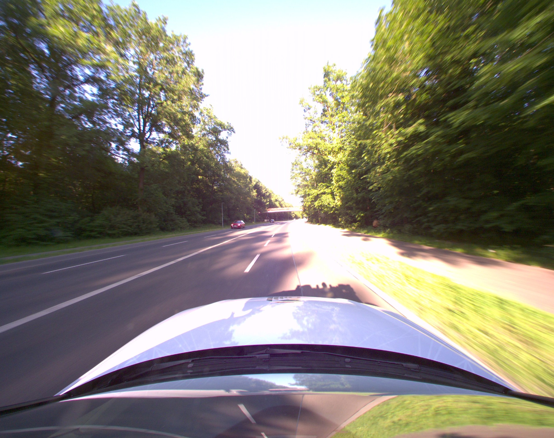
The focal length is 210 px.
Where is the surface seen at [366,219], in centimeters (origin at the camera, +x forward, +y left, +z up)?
(2220, -922, -21)

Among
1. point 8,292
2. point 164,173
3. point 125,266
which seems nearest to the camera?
point 8,292

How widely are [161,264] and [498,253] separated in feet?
37.9

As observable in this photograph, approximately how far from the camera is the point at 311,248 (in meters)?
10.8

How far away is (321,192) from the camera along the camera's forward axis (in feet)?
110

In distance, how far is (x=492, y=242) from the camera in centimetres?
850

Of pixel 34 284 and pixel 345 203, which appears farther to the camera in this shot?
pixel 345 203

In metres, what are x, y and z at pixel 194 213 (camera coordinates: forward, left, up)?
(35.50, 14.84, 0.66)

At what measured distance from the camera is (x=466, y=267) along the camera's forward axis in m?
5.96

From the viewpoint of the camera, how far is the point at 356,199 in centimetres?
2359

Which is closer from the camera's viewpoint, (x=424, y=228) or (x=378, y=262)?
(x=378, y=262)

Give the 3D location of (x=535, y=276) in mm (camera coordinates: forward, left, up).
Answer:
(4876, -5979, -1368)

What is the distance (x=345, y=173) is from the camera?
20339 millimetres

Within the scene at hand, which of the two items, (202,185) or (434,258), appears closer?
(434,258)

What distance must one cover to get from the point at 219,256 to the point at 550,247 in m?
10.7

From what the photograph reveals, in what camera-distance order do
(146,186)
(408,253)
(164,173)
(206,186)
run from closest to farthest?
(408,253) < (164,173) < (146,186) < (206,186)

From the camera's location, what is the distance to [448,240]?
10576mm

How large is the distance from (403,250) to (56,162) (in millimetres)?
23990

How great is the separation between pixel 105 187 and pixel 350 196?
26093mm

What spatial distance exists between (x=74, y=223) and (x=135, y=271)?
1745 cm

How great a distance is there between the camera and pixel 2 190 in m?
20.3

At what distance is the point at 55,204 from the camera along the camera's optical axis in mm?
15400

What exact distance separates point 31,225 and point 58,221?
1.32 meters
